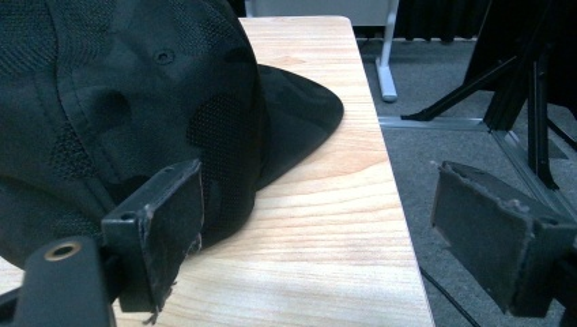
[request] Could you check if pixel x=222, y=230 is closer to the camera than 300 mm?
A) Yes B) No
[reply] A)
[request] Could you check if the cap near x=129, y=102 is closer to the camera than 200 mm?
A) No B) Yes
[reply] B)
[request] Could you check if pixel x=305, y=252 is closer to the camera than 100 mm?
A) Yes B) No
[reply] B)
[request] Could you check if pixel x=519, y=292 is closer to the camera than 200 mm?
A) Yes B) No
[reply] A)
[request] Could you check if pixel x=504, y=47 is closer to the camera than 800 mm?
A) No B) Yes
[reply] A)
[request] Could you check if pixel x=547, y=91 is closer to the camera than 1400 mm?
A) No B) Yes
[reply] B)
